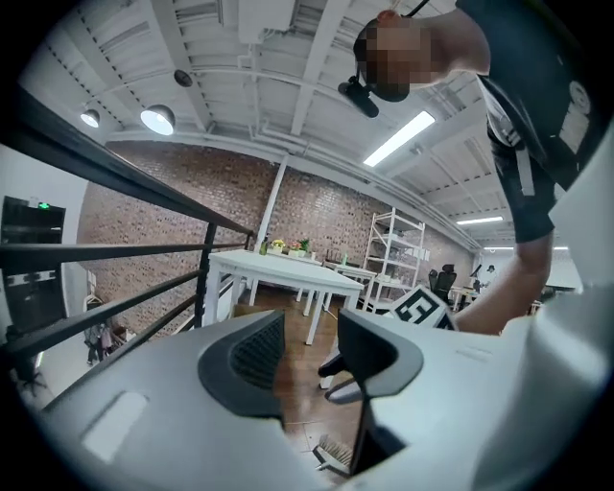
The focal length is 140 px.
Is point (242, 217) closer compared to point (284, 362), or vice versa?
point (284, 362)

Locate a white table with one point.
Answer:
(279,265)

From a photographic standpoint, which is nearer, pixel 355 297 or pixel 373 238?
pixel 355 297

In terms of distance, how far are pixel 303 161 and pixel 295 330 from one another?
2.598 metres

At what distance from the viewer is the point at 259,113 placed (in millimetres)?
1635

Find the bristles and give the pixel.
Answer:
(332, 456)

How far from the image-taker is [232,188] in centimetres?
216.2

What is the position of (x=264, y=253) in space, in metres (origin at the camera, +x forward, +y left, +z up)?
(1.051, 0.334, -0.081)

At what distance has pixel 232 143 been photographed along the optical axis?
2.080 meters

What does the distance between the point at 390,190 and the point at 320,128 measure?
1.734m

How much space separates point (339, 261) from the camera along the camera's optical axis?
2592 millimetres

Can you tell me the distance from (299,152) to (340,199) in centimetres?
112.0

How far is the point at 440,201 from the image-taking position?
238.1 centimetres

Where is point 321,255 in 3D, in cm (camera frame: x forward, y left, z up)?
(252.0, -22.6, -22.4)

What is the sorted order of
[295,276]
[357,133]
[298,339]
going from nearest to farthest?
[295,276]
[298,339]
[357,133]

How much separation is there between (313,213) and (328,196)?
1.455 feet

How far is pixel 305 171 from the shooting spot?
2.422 metres

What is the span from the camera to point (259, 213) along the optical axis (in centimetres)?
226.5

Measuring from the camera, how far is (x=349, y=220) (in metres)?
2.642
